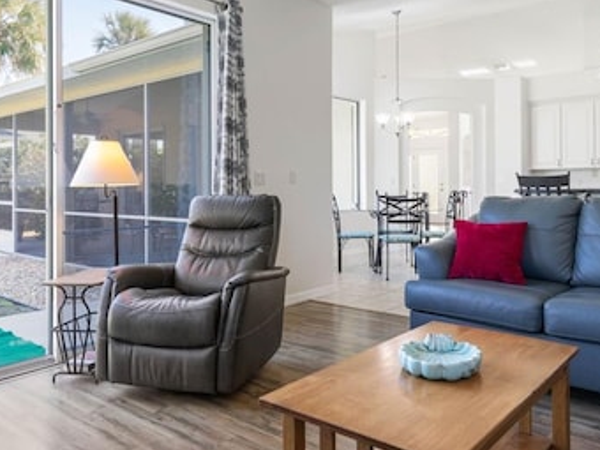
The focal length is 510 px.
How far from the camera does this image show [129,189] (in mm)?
3953

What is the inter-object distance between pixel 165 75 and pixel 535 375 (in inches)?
139

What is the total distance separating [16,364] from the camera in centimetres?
326

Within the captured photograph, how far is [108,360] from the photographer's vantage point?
286cm

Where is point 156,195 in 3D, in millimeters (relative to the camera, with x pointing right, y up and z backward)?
(-1125, 250, -4124)

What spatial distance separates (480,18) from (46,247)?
7.19 meters

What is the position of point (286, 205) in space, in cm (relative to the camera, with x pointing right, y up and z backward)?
(-11, 19, -478)

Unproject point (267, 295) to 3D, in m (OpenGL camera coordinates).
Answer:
(-0.17, -0.38, -2.90)

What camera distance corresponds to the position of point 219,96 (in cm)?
417

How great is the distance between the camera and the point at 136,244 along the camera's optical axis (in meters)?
4.08

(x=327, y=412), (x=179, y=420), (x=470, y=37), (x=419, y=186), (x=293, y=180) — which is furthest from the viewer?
(x=419, y=186)

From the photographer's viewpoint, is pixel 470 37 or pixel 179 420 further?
pixel 470 37

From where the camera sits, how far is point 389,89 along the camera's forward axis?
9.68 meters

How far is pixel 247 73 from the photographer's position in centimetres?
438

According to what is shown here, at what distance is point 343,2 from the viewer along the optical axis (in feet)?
16.5

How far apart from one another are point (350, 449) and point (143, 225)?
2.53 meters

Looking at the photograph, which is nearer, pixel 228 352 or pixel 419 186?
pixel 228 352

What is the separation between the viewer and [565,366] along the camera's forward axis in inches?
74.0

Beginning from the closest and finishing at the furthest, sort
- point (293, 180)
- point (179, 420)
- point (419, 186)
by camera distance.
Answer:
point (179, 420) < point (293, 180) < point (419, 186)

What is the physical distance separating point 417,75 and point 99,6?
699 centimetres

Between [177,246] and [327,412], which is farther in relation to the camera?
[177,246]

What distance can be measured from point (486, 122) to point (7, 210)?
799 cm

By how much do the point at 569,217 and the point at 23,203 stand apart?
350 cm
